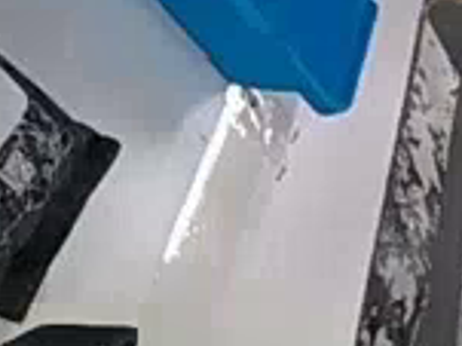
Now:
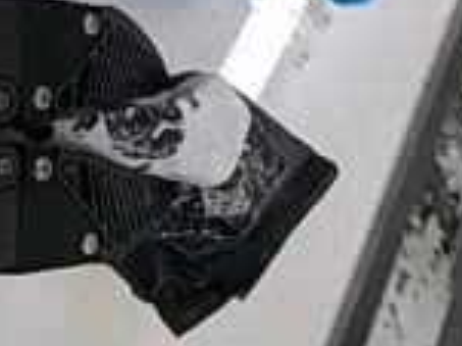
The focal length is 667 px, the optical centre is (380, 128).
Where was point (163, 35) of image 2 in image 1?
[160, 155]
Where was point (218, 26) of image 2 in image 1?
[204, 146]
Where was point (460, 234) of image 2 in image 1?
[409, 342]
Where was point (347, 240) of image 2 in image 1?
[340, 345]
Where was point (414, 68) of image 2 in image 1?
[376, 172]
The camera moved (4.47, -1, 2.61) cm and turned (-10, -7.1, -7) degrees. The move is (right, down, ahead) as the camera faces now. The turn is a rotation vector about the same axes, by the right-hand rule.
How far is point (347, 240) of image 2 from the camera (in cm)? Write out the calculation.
In image 1: (340, 345)
Lens distortion: small
With the camera's turn undone = (340, 345) rotated by (10, 7.1, 7) degrees = (405, 221)
Disparity in x = 405 - 347 = 58 px
Pixels from centre = 405 - 380 = 25 px
Depth = (focal length · move right - pixels from centre · move ahead) / disparity = (667 · 4.47 - 25 · 2.61) / 58 = (2981.49 - 65.25) / 58 = 2916.24 / 58 = 50.3 cm
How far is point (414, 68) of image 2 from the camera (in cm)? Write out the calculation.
In image 1: (376, 172)
Lens distortion: small
With the camera's turn undone = (376, 172) rotated by (10, 7.1, 7) degrees = (461, 60)
Disparity in x = 461 - 414 = 47 px
Pixels from centre = 461 - 380 = 81 px
Depth = (focal length · move right - pixels from centre · move ahead) / disparity = (667 · 4.47 - 81 · 2.61) / 47 = (2981.49 - 211.41) / 47 = 2770.08 / 47 = 58.9 cm
